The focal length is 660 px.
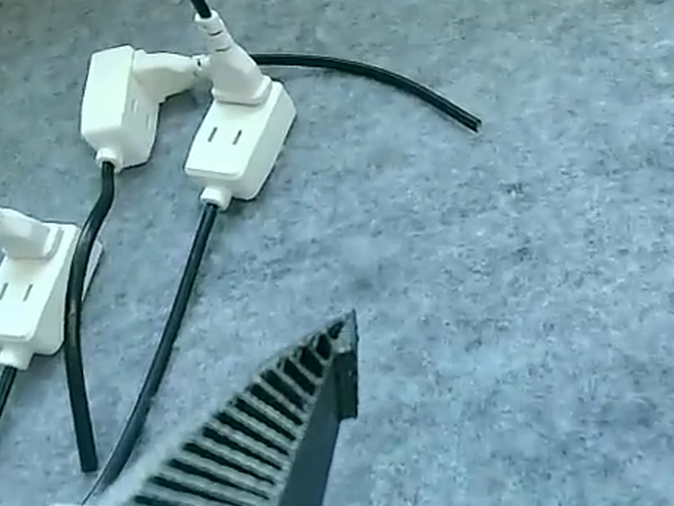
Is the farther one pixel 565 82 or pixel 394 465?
pixel 565 82

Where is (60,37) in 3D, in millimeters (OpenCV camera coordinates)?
(-137, -107, 336)

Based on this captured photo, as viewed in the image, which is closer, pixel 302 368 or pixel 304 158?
pixel 302 368

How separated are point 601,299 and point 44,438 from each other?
0.646 feet

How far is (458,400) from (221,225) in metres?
0.12

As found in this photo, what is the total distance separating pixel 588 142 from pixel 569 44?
48 millimetres

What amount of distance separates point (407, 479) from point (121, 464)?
9.7 centimetres

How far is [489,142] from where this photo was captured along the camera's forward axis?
9.67 inches

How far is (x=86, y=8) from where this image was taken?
341 millimetres

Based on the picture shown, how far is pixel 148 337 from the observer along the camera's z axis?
24.9 cm

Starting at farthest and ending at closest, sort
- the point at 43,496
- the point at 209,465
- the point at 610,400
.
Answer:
1. the point at 43,496
2. the point at 610,400
3. the point at 209,465

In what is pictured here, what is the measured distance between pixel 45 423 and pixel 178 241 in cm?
7.9

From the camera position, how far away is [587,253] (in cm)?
21.6

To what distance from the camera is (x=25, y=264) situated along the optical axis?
256 mm

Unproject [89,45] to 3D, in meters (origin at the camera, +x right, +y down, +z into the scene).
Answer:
(-0.120, -0.101, 0.328)

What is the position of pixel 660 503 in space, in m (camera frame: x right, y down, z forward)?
(0.089, 0.069, 0.179)

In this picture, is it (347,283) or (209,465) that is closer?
(209,465)

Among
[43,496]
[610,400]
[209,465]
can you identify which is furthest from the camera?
[43,496]

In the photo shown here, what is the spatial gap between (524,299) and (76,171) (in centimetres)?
19.8

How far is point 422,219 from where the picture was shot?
0.783ft

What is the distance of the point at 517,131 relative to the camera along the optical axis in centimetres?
24.4

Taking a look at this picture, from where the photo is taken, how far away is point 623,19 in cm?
25.3

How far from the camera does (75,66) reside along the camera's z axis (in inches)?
12.77
